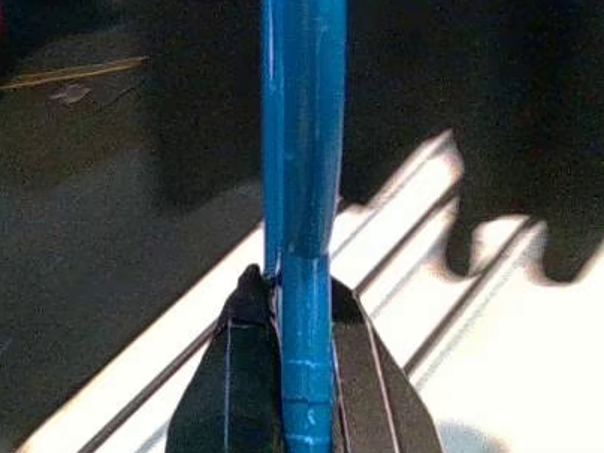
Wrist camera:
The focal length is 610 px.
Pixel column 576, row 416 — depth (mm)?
745 mm
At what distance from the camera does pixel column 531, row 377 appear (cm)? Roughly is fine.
78 cm
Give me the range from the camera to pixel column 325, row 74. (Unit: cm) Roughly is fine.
7 cm
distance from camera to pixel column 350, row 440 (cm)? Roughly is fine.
7 cm
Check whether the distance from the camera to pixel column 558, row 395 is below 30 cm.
No
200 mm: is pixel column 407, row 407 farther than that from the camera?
No
